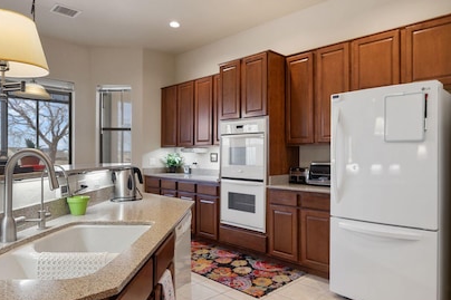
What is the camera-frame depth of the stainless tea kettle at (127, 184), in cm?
234.8
